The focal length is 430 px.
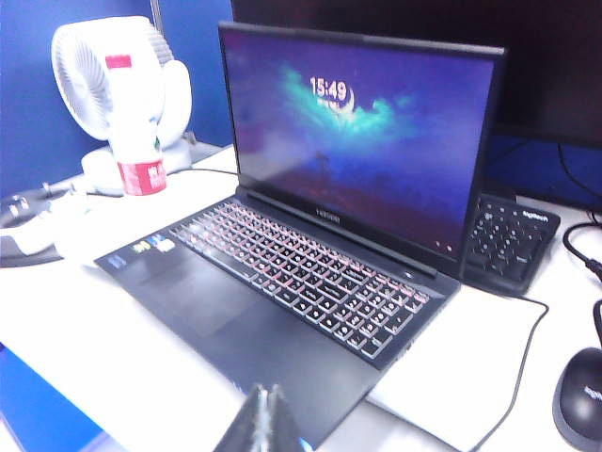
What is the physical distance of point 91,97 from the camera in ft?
2.586

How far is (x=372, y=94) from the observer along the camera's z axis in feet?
1.420

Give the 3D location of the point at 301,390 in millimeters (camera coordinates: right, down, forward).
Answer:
(-4, 135, 351)

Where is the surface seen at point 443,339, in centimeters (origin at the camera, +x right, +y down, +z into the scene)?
(13.4, 11.3, 42.1)

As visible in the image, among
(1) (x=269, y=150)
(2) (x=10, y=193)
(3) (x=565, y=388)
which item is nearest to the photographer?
(3) (x=565, y=388)

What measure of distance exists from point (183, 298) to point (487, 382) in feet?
0.998

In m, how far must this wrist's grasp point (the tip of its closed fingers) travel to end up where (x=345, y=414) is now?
0.263

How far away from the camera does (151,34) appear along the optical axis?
0.792 m

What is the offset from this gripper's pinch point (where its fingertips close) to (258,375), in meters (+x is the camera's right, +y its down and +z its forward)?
(-0.032, 0.091, 0.270)

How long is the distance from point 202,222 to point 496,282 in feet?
1.231

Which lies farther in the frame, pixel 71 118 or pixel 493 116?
pixel 71 118

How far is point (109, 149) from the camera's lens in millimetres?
887

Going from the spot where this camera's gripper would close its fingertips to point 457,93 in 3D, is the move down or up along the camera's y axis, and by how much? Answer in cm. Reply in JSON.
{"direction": "up", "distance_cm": 15.1}

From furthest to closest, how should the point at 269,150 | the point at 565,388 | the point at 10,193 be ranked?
the point at 10,193, the point at 269,150, the point at 565,388

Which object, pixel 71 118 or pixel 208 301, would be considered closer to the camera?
pixel 208 301

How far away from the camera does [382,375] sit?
0.367 m

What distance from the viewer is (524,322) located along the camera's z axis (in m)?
0.436

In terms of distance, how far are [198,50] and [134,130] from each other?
0.479m

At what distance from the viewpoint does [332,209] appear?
1.770 feet

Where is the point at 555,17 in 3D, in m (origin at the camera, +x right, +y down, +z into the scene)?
(0.252, -0.209, 0.433)

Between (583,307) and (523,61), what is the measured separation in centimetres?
27.1

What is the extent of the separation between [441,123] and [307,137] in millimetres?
176

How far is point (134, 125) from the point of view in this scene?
0.573m

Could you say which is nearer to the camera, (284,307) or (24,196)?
(284,307)

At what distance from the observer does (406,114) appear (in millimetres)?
416

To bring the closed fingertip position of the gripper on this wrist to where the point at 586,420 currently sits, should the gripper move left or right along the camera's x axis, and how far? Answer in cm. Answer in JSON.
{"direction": "right", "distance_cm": 21.7}

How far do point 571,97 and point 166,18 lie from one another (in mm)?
877
